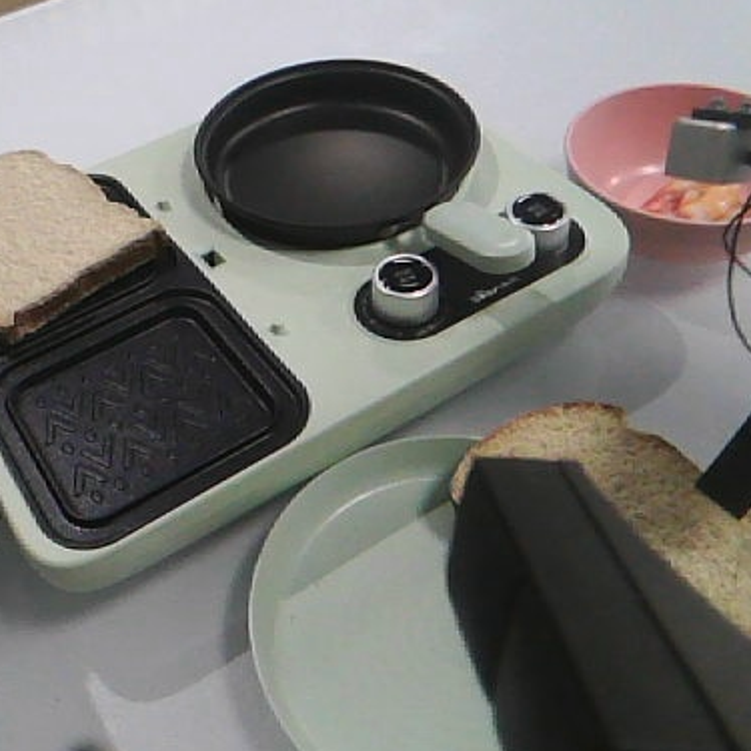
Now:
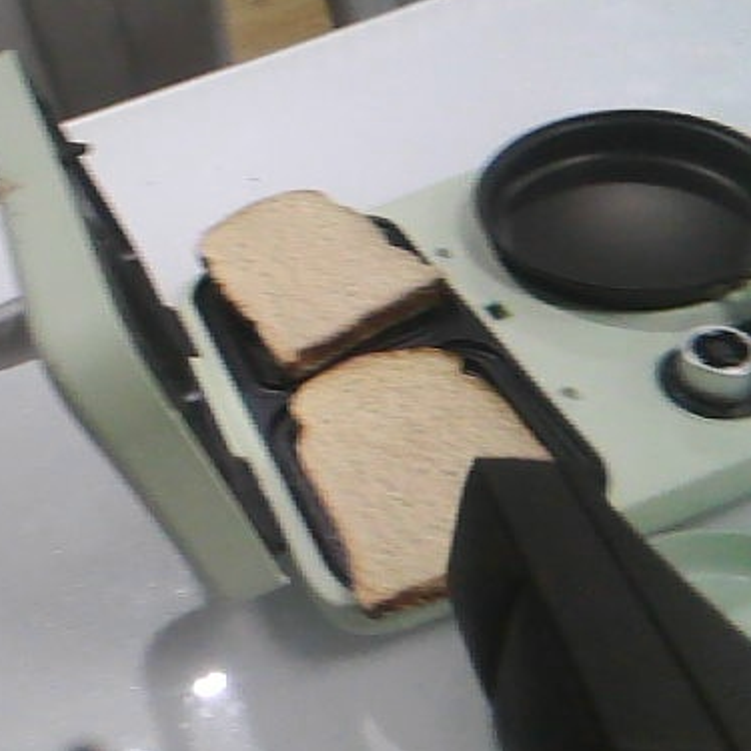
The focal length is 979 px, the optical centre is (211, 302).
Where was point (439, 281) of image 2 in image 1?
[157, 233]
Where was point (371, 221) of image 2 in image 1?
[91, 179]
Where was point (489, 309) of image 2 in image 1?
[205, 257]
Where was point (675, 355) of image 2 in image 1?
[368, 285]
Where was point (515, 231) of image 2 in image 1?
[232, 181]
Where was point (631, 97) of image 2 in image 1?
[341, 51]
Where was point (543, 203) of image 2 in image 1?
[256, 153]
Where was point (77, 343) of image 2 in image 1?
out of view
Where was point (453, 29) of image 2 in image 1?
out of view
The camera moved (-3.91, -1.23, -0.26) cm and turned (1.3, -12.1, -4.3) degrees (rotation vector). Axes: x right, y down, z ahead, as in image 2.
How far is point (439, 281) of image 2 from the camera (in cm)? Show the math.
In image 1: (157, 233)
Lens distortion: small
With the camera's turn undone = (157, 233) rotated by (-1.3, 12.1, 4.3) degrees = (369, 259)
Parallax in x = 369 − 439 = -70 px
Pixels from centre = 369 − 211 = 158 px
Depth = (focal length × move right − pixels from centre × move ahead) / parallax = (979 × (-3.91) − 158 × (-0.26)) / (-70) = (-3827.89 − (-41.08)) / (-70) = -3786.81 / (-70) = 54.1 cm
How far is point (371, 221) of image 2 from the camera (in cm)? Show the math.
In image 1: (91, 179)
Lens distortion: small
With the camera's turn undone = (91, 179) rotated by (-1.3, 12.1, 4.3) degrees = (307, 201)
Parallax in x = 307 − 371 = -64 px
Pixels from centre = 307 − 211 = 96 px
Depth = (focal length × move right − pixels from centre × move ahead) / parallax = (979 × (-3.91) − 96 × (-0.26)) / (-64) = (-3827.89 − (-24.96)) / (-64) = -3802.93 / (-64) = 59.4 cm
